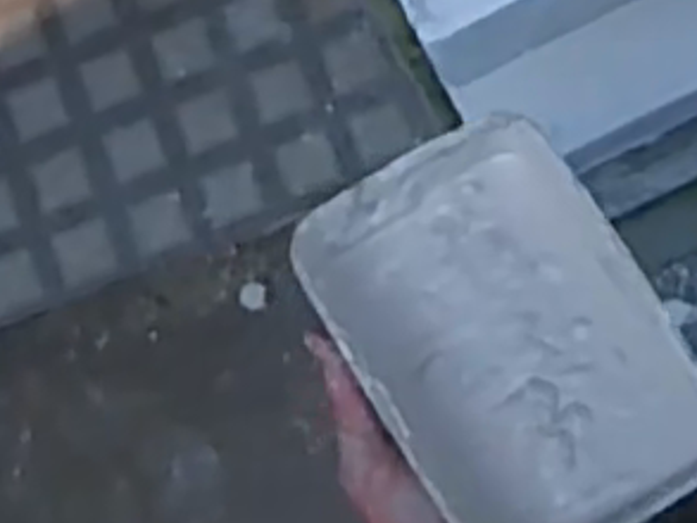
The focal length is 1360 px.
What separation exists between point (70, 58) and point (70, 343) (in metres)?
0.37

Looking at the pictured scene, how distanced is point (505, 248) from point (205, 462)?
1193 mm

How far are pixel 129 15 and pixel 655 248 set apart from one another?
0.74 m

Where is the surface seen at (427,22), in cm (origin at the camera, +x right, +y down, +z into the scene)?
(3.1, -9.4, 53.4)

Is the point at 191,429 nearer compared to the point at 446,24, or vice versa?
the point at 446,24

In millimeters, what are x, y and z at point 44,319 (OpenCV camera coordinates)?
(-368, 71, 1725)

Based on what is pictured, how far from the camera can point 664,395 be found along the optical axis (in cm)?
52.8

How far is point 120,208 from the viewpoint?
174.8 cm

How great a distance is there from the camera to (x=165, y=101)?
175.6cm

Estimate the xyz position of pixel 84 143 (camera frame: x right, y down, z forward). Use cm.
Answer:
(-32.8, -14.8, 176.2)

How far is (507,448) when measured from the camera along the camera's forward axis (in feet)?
1.78

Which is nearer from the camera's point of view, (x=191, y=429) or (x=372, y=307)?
(x=372, y=307)

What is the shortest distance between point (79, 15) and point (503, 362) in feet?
4.47

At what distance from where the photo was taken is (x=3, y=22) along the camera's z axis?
182.6 cm

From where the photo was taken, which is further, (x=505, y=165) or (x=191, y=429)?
(x=191, y=429)

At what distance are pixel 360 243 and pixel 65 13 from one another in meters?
1.34

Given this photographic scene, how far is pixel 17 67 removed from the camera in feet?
5.92

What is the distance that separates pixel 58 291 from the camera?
1.75 metres

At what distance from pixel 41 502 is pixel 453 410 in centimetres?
122.6

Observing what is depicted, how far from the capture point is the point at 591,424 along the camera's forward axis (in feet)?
1.76

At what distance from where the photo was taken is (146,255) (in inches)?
68.51
